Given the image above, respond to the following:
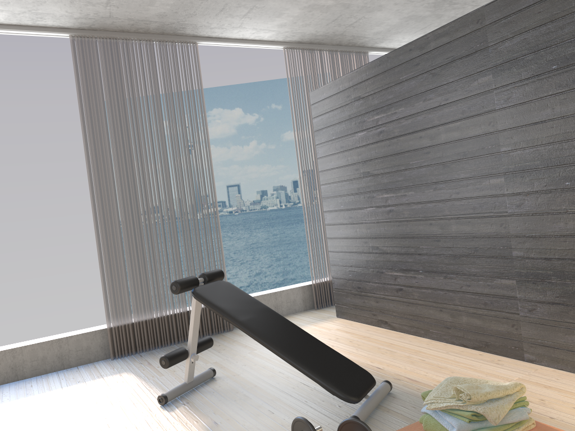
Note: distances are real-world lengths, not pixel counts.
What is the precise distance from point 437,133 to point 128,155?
2.56 meters

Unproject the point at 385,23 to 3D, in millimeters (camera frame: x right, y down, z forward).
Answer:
(962, -1883, 4890)

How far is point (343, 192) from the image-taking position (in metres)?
4.39

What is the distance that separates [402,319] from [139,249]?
2.28 m

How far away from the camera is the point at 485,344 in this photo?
323cm

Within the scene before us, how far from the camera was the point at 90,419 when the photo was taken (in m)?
2.92

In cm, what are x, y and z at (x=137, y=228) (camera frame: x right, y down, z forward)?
(-131, 12, 434)

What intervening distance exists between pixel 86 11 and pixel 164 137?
3.84 ft

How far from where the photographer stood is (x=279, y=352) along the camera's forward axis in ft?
8.63

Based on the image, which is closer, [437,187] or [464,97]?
[464,97]

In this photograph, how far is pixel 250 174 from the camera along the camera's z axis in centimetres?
3392

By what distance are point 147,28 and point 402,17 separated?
7.78 feet

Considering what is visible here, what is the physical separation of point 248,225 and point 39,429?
3115cm

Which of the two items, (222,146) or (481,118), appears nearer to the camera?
(481,118)

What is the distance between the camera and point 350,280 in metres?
4.46

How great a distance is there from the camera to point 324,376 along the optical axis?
255 centimetres

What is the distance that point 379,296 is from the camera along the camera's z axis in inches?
162

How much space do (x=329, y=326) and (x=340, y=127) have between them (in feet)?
5.77

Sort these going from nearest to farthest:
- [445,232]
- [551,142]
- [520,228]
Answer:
[551,142] < [520,228] < [445,232]

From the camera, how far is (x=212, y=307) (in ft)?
9.28

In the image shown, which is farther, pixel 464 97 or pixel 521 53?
pixel 464 97

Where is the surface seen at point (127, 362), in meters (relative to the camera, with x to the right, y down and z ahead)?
(-1.30, 1.19, 4.04)

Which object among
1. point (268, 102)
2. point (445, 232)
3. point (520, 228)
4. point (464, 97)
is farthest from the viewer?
point (268, 102)
